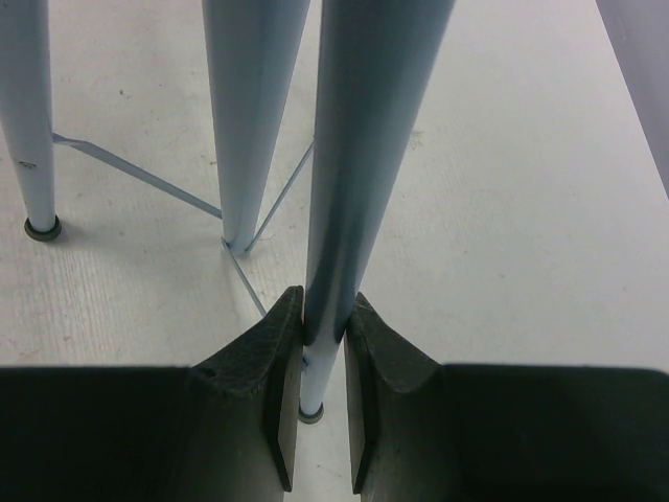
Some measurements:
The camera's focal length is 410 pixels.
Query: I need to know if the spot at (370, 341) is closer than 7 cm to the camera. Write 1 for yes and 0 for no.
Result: 0
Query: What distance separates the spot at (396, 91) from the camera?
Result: About 5.7 cm
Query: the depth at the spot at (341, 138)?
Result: About 6.5 cm
